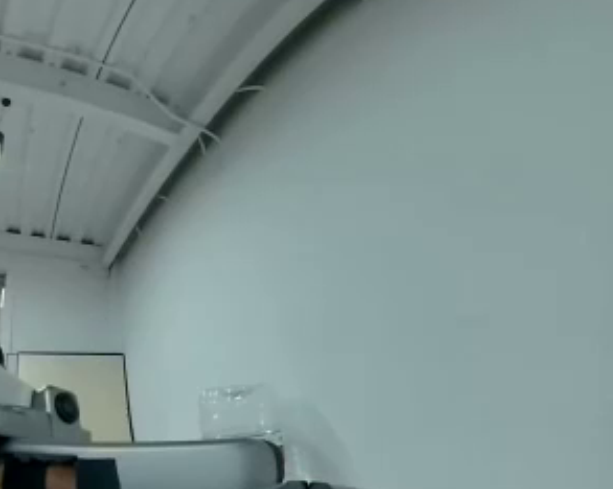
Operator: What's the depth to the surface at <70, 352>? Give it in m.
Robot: 2.41 meters
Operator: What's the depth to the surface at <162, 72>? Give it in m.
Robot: 1.66 meters
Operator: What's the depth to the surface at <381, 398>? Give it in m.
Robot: 0.76 meters
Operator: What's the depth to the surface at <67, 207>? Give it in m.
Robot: 2.49 meters
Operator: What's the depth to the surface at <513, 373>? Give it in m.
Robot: 0.55 meters
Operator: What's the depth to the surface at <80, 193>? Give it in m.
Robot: 2.37 meters
